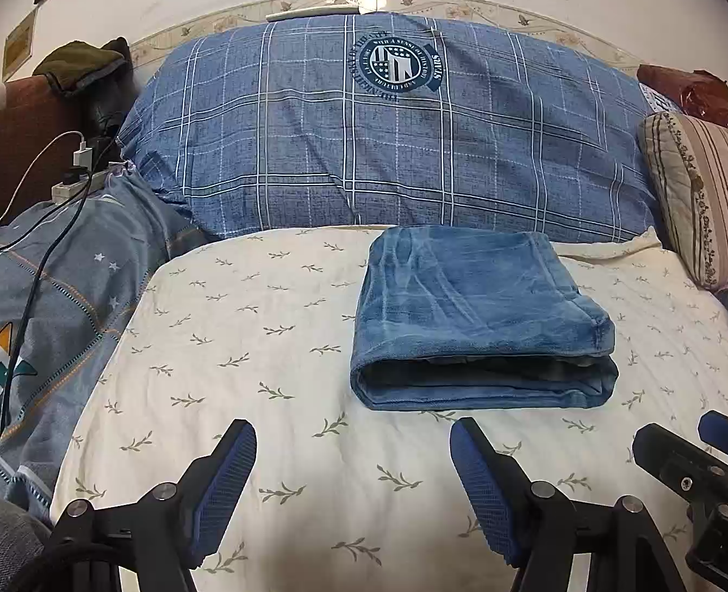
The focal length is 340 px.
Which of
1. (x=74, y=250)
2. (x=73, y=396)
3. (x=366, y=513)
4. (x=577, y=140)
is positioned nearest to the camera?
(x=366, y=513)

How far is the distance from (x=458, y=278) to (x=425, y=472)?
16.0cm

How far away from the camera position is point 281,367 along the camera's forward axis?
25.7 centimetres

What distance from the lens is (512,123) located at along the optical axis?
477mm

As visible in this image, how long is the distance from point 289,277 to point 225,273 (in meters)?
0.088

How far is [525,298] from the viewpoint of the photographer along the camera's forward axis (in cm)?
24.6

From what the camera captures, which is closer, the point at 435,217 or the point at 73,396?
the point at 73,396

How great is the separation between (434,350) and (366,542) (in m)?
0.121

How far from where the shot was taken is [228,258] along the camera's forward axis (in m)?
0.422

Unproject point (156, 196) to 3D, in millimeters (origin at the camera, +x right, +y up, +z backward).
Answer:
(-372, 192, -507)

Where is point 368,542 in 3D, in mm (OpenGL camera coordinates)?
(4, -130, -144)

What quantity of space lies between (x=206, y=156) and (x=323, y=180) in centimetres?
22.5

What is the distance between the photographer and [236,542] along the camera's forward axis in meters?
0.138

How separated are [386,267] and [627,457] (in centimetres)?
25.4

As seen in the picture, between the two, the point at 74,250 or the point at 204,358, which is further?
the point at 74,250

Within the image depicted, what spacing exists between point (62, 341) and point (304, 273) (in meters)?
0.309

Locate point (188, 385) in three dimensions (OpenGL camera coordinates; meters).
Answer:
(-0.142, -0.069, -0.238)

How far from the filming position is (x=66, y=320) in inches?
10.91

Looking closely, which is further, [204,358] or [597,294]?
[597,294]

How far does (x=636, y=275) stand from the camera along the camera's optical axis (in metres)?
0.417

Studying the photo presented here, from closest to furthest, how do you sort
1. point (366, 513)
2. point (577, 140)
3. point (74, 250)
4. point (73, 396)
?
point (366, 513), point (73, 396), point (74, 250), point (577, 140)

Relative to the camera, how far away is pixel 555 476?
17.0cm

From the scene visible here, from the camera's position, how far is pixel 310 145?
505mm
